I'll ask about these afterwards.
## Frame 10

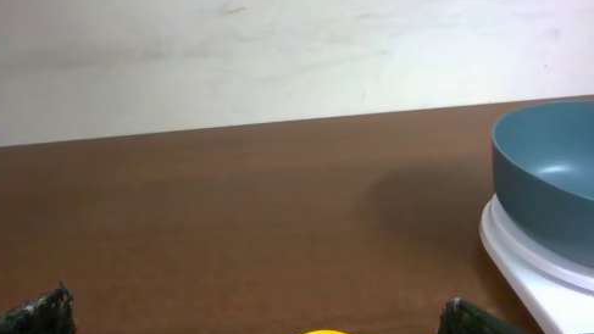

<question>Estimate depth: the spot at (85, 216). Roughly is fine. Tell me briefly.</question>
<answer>About 425 millimetres from the camera.</answer>
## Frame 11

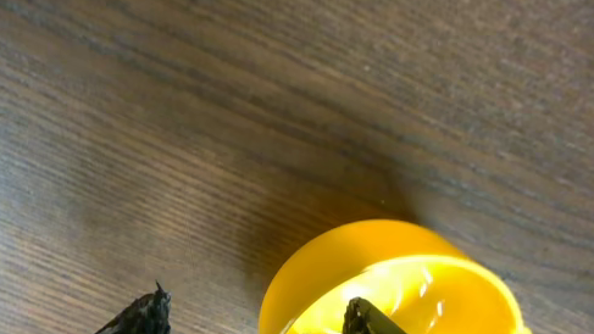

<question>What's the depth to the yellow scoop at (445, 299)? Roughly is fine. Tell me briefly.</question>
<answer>Estimated at 111 millimetres.</answer>
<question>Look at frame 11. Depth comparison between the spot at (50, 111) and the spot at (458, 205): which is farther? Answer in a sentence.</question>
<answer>That's the spot at (458, 205).</answer>
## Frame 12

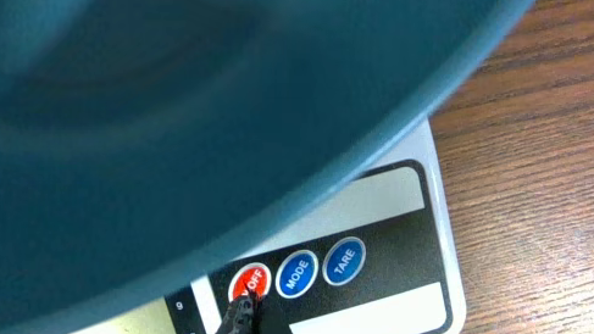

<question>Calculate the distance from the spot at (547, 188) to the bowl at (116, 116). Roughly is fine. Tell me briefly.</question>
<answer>Somewhere around 143 millimetres.</answer>
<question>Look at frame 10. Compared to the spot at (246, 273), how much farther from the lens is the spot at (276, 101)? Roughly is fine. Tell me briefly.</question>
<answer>278 millimetres behind.</answer>
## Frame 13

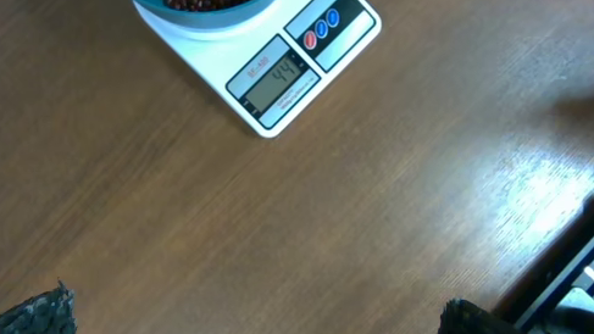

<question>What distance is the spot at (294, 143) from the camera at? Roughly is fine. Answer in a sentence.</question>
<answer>It's roughly 366 millimetres from the lens.</answer>
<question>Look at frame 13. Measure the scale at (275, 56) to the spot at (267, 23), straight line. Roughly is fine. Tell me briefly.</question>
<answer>Around 30 millimetres.</answer>
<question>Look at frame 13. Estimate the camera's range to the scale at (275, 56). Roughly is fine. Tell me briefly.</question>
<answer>Approximately 351 millimetres.</answer>
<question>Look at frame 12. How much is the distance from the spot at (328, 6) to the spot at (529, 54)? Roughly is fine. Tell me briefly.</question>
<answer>~101 millimetres</answer>
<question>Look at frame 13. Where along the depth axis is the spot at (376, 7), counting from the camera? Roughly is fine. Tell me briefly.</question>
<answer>Somewhere near 386 millimetres.</answer>
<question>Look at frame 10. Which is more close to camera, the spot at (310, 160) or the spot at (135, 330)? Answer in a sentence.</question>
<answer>Pretty sure it's the spot at (135, 330).</answer>
